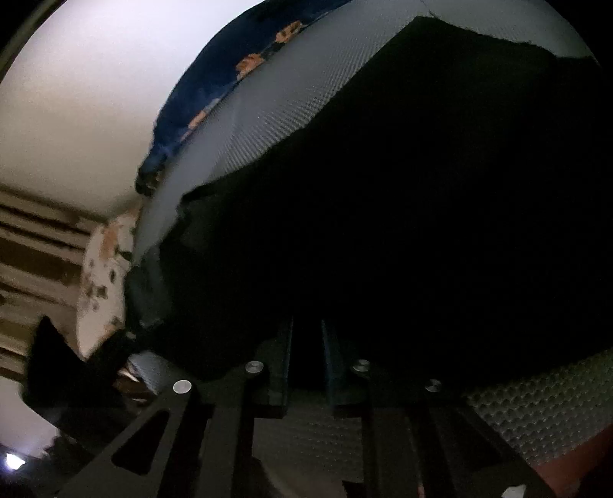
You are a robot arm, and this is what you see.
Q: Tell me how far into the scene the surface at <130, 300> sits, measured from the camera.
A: 37.6 cm
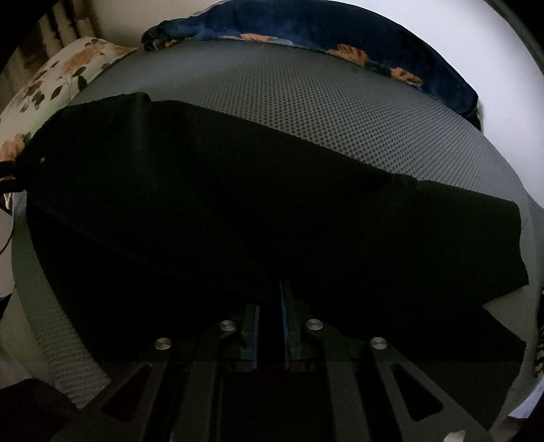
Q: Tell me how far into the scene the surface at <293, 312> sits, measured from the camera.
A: 9.3 cm
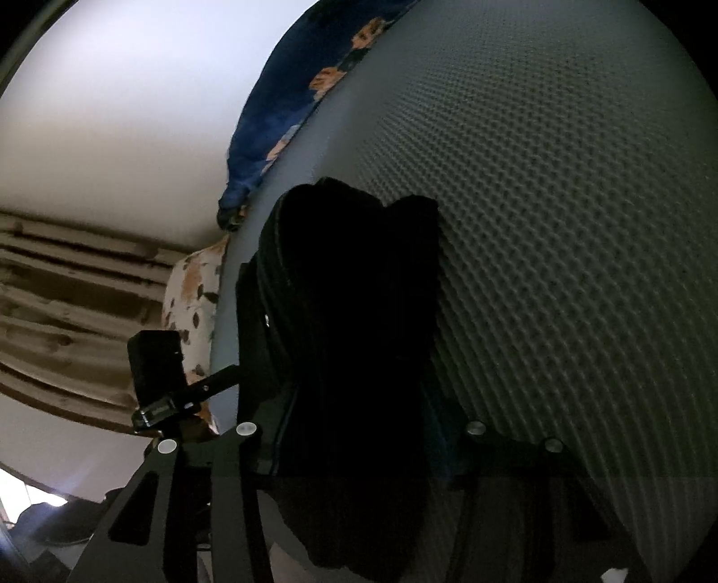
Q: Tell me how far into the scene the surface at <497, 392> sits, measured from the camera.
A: 8.7 cm
